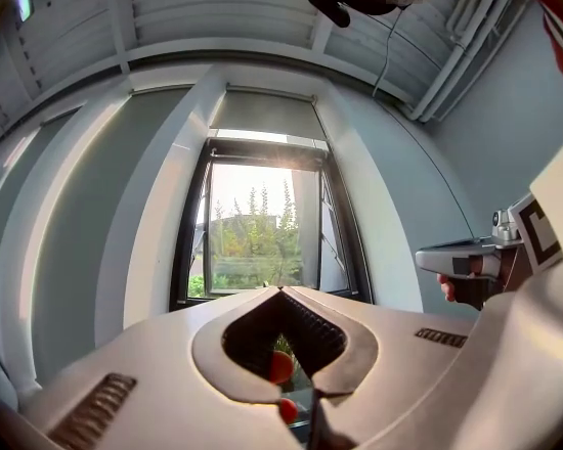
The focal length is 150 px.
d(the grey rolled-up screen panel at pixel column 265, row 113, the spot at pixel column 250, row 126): 21.6 centimetres
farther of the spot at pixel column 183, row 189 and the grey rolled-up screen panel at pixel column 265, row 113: The grey rolled-up screen panel at pixel column 265, row 113
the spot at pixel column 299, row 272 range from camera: 93.6 centimetres
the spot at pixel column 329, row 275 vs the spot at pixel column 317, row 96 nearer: The spot at pixel column 329, row 275
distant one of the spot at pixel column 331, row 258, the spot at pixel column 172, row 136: The spot at pixel column 331, row 258
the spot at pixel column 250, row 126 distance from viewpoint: 79.6 centimetres
